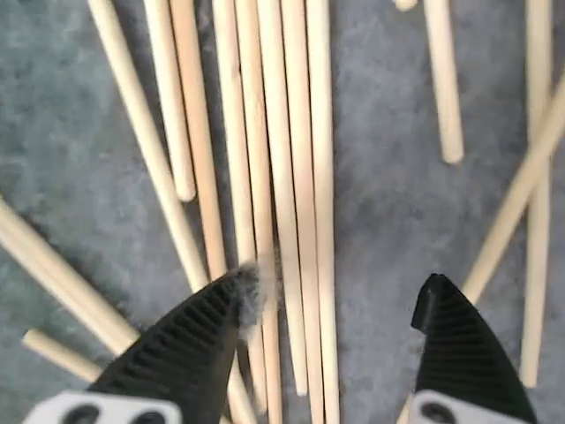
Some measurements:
Estimate the real-world distance between point [74, 352] and point [247, 293].
Answer:
Roughly 8.1 centimeters in a straight line.
Estimate the distance that separates point [420, 187] and point [290, 202].
Answer:
It comes to 4.1 centimeters.
Please compute the straight-line distance between point [85, 221] and point [41, 245].
Answer:
The distance is about 1.6 centimeters.
Give me the range from the camera to point [74, 352].
Answer:
Approximately 14.8 centimeters.
Compute the depth of point [81, 214] in camera coordinates.
Answer:
I'd estimate 12.7 centimeters.
In this picture, how far from the camera is point [290, 202]?
Answer:
Approximately 12.2 centimeters.
depth from camera for point [85, 221]
Answer:
Around 12.8 centimeters.
